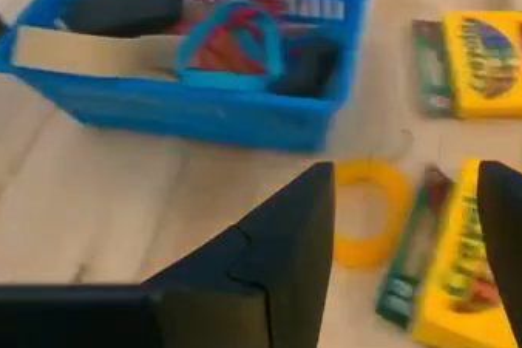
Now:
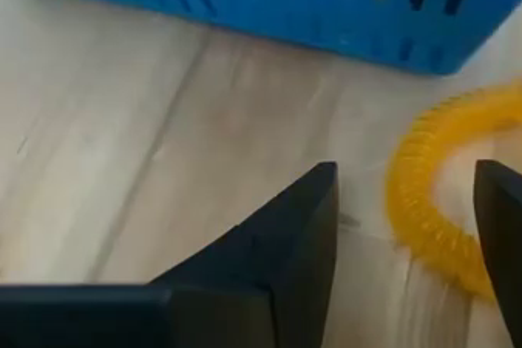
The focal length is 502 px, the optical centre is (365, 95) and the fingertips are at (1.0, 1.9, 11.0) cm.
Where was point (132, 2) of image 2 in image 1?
[148, 131]
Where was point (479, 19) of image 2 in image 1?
[315, 130]
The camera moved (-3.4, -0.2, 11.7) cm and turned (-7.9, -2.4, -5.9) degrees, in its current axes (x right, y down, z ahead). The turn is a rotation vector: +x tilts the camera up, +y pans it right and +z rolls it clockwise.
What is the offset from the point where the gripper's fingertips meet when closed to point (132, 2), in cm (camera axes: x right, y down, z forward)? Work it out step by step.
Same point in image 1: (148, 131)
Lens distortion: small
Corrected for the turn = (148, 131) rotated by (7.9, 2.4, 5.9) degrees = (173, 41)
Parallax in x = 173 - 132 = 41 px
Pixels from centre = 173 - 365 = -192 px
Depth = (focal length × move right - pixels from centre × move ahead) / parallax = (502 × (-3.4) - (-192) × 11.7) / 41 = (-1706.8 - (-2246.4)) / 41 = 539.6 / 41 = 13.2 cm
Right of the camera = (x - centre x) × depth / focal length = (132 - 365) × 13.2 / 502 = -6.1 cm
Down from the camera = (y - centre y) × depth / focal length = (2 - 95) × 13.2 / 502 = -2.4 cm
Offset = (right, down, depth) - fingertips = (-6.1, -2.4, 13.2) - (1.0, 1.9, 11.0) = (-7.1, -4.3, 2.2) cm
Between the fingers? no
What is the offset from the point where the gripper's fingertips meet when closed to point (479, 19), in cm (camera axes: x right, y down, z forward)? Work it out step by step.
Same point in image 1: (315, 130)
Lens distortion: small
Corrected for the turn = (315, 130) rotated by (7.9, 2.4, 5.9) degrees = (336, 57)
Parallax in x = 336 - 479 = -143 px
Pixels from centre = 336 - 365 = -29 px
Depth = (focal length × move right - pixels from centre × move ahead) / parallax = (502 × (-3.4) - (-29) × 11.7) / (-143) = (-1706.8 - (-339.3)) / (-143) = -1367.5 / (-143) = 9.6 cm
Right of the camera = (x - centre x) × depth / focal length = (479 - 365) × 9.6 / 502 = 2.2 cm
Down from the camera = (y - centre y) × depth / focal length = (19 - 95) × 9.6 / 502 = -1.5 cm
Offset = (right, down, depth) - fingertips = (2.2, -1.5, 9.6) - (1.0, 1.9, 11.0) = (1.2, -3.4, -1.4) cm
Between the fingers? no
